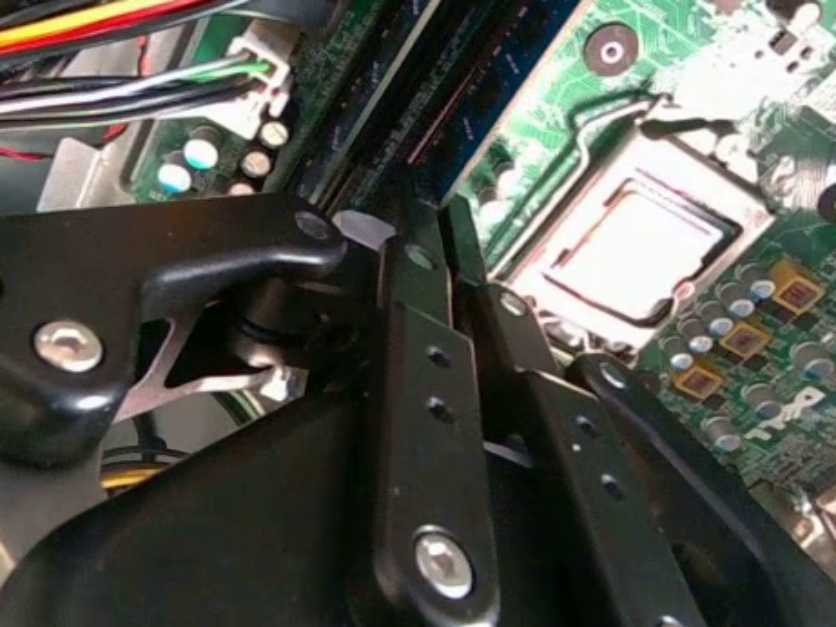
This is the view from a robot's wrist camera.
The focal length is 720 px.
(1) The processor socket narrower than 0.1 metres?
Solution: yep
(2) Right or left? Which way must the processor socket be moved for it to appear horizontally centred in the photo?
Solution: left
